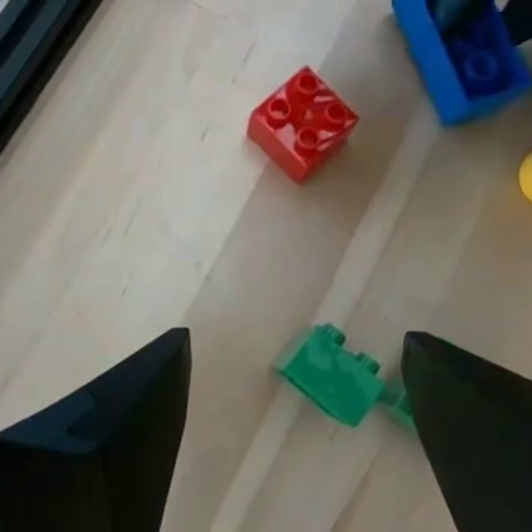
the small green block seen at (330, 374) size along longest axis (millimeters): 32
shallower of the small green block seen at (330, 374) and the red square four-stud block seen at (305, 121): small green block
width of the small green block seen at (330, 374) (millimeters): 22
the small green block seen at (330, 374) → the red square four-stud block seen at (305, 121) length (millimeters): 99
